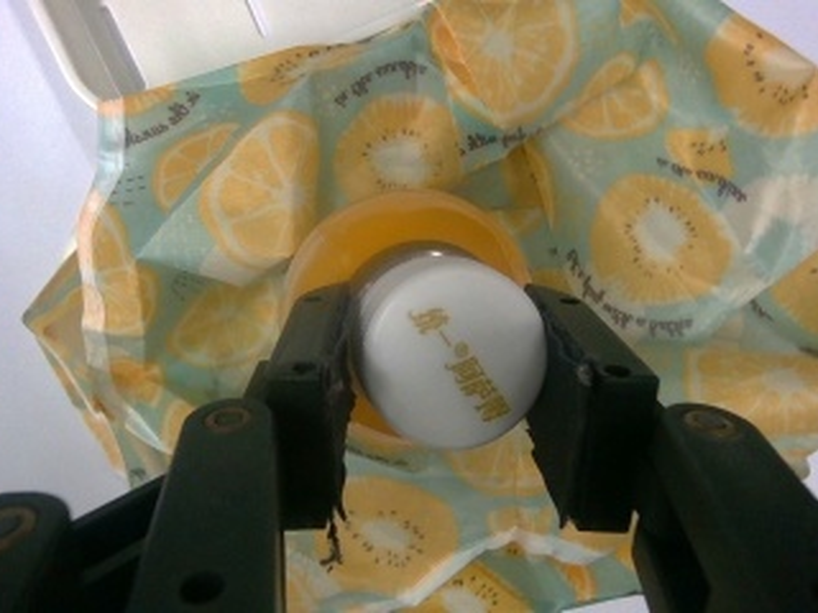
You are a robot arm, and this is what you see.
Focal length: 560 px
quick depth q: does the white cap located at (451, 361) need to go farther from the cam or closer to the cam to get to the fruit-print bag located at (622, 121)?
farther

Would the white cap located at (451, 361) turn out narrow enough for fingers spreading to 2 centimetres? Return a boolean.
False

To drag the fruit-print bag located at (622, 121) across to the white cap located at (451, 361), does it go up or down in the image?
down

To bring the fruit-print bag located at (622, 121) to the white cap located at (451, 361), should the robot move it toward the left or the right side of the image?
left

